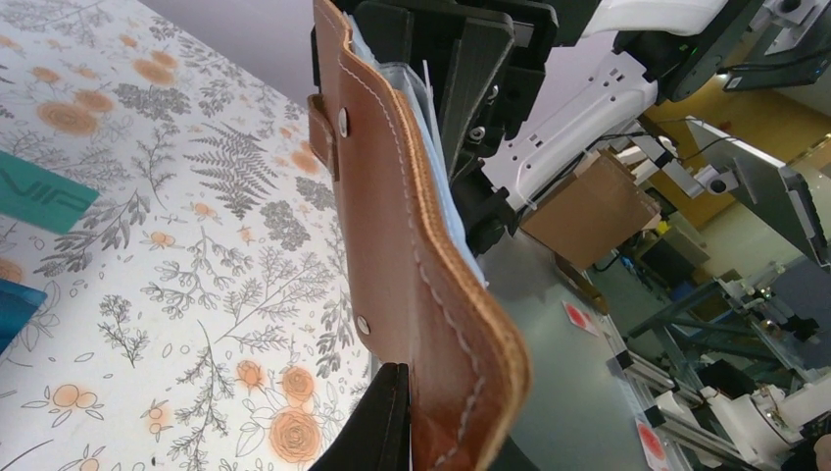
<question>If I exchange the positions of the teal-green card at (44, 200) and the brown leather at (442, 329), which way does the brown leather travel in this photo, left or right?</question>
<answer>Left.</answer>
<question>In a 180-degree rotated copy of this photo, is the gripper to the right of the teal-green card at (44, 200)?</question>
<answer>No.</answer>
